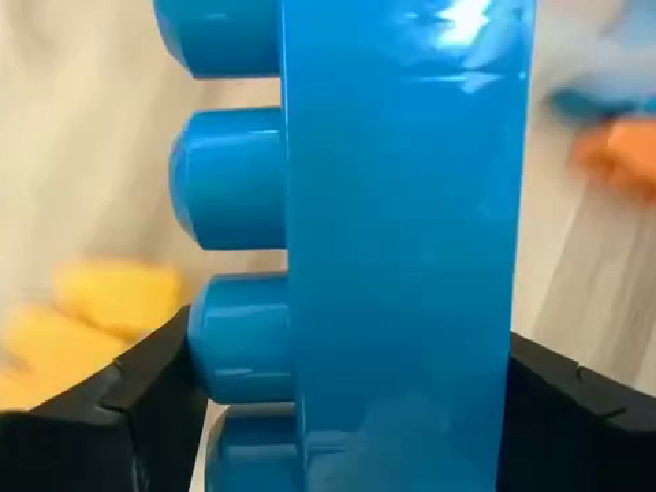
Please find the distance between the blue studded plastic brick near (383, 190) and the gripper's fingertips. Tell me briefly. approx 54 mm
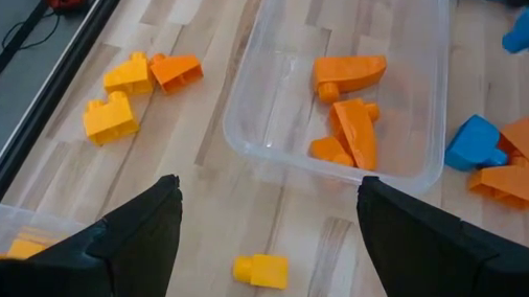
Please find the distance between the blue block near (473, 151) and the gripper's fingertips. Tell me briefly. approx 389 mm
